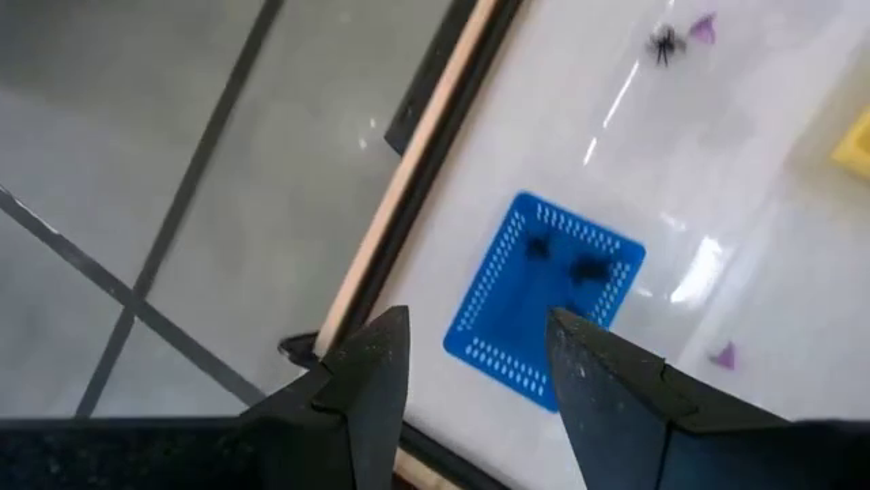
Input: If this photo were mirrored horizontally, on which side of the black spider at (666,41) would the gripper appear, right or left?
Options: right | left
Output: right
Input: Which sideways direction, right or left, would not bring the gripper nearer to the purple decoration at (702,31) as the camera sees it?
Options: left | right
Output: left
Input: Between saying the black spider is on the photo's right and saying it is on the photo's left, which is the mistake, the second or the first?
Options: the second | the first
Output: the second
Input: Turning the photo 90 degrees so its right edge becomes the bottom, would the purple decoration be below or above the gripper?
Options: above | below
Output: below
